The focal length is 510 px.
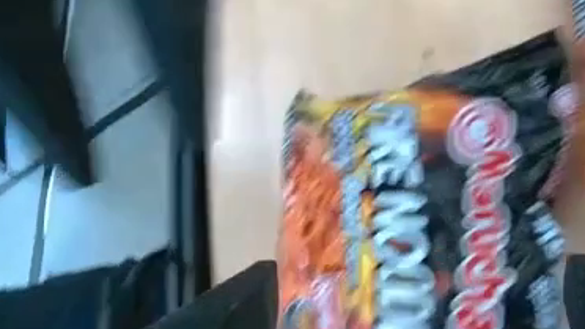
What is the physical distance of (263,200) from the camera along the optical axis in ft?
0.861

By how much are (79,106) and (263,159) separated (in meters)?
0.106

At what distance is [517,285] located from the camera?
0.139 metres

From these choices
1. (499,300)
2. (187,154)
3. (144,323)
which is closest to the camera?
(499,300)

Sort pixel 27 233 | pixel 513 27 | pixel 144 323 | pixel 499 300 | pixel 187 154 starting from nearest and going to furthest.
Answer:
pixel 499 300 < pixel 513 27 < pixel 144 323 < pixel 187 154 < pixel 27 233

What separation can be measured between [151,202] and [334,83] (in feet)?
0.446

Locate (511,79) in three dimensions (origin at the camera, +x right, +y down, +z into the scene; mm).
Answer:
(72, -28, 161)

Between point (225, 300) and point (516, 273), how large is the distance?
9.5 centimetres

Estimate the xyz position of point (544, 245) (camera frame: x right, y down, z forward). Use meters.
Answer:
(0.074, 0.023, 0.141)

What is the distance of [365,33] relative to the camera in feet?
0.852

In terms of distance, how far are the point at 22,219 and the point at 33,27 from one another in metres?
2.013

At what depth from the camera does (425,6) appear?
0.241 meters

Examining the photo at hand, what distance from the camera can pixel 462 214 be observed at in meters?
0.154

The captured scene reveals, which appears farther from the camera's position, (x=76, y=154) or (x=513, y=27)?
(x=513, y=27)

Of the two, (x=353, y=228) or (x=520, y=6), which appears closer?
(x=353, y=228)

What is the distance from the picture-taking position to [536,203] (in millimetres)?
146

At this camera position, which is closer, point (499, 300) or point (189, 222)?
point (499, 300)

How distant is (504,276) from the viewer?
14.2cm

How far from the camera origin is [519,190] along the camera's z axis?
5.86 inches

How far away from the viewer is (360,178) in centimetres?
17.8

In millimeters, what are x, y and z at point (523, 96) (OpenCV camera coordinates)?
(74, -22, 157)

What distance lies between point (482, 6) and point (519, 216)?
113 mm

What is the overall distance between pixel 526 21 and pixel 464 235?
105mm
